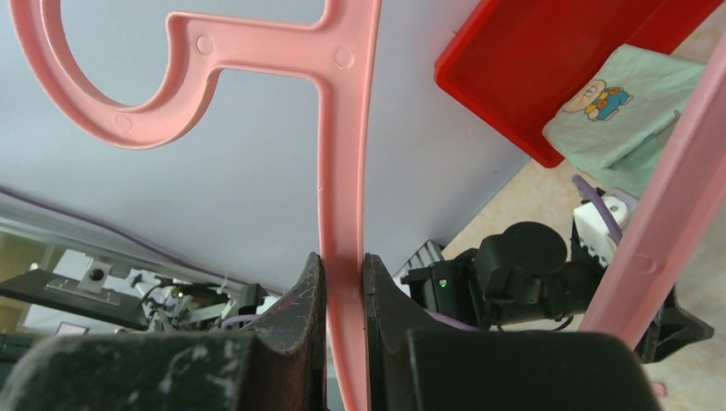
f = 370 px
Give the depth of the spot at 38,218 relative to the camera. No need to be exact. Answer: 64 cm
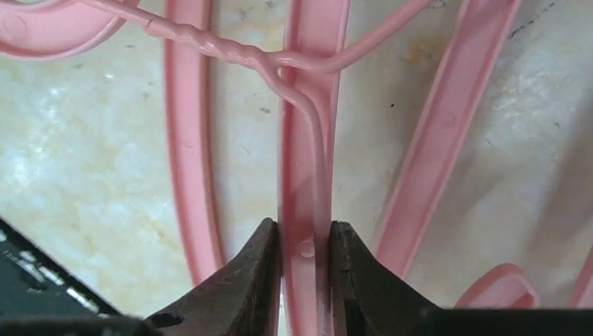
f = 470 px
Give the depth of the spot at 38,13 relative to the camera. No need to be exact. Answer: 16 cm
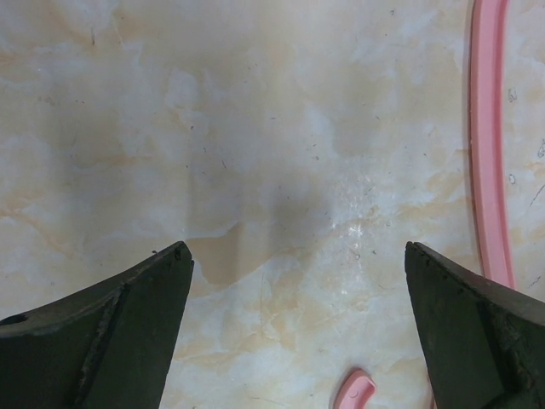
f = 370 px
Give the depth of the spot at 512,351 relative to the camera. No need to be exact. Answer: 7 cm
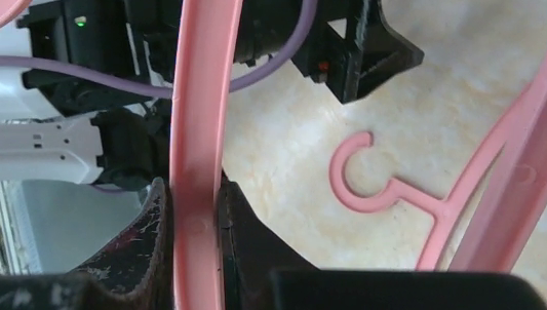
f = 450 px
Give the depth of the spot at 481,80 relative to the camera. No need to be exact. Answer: 40 cm
